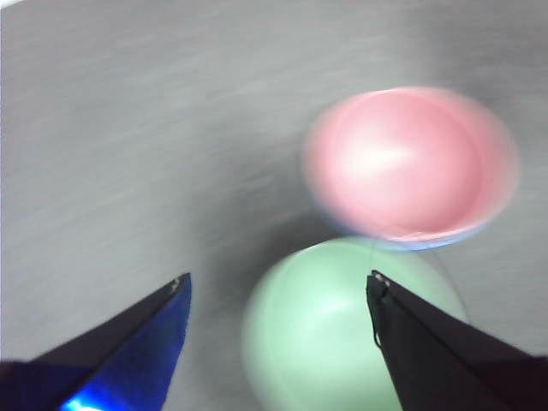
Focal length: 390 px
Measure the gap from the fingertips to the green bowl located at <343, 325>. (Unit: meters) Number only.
0.23
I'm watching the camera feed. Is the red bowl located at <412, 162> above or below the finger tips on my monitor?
above
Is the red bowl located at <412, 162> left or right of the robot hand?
right
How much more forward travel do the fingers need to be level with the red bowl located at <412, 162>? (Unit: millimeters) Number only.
267
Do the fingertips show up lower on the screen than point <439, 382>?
no
